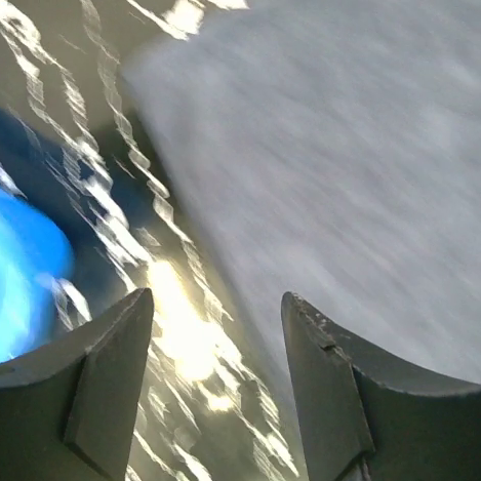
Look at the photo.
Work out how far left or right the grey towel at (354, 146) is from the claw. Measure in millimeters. right 92
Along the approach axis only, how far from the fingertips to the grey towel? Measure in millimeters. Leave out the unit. 151
